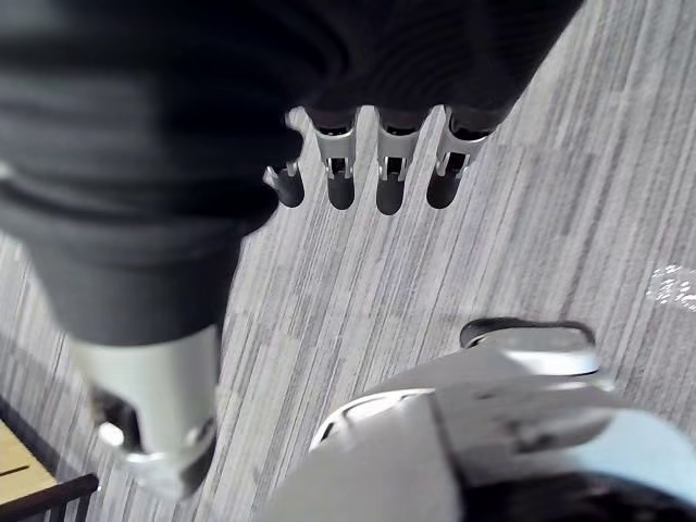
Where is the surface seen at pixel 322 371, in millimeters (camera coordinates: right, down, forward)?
(-36, 206, 691)

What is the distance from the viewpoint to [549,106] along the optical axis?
0.555 meters

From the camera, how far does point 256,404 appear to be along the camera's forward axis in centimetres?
75.0

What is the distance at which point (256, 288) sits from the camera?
768 millimetres

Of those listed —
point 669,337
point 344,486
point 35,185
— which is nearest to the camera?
point 35,185

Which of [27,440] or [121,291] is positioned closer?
[121,291]

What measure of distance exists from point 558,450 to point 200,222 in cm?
17.6

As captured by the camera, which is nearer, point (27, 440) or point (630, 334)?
point (630, 334)

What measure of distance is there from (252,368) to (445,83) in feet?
2.514

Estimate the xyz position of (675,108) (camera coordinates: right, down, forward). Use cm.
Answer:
(50.7, -24.9, 48.4)

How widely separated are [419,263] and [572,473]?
500 mm

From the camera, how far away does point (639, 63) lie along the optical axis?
50.8 cm

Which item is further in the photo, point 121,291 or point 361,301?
point 361,301

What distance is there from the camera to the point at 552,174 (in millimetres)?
544

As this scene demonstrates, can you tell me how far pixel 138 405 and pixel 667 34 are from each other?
31.72 inches

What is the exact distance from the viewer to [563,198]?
535 millimetres

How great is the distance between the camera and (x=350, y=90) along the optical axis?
7.1cm

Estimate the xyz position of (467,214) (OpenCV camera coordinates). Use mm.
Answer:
(230, -106, 595)

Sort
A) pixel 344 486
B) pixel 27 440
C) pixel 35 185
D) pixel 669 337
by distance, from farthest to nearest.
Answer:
pixel 27 440
pixel 669 337
pixel 344 486
pixel 35 185

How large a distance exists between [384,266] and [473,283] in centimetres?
16.6

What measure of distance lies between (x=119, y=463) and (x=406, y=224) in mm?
1003

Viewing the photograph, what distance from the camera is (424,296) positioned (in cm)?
61.4

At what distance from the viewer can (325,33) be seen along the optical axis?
53 mm
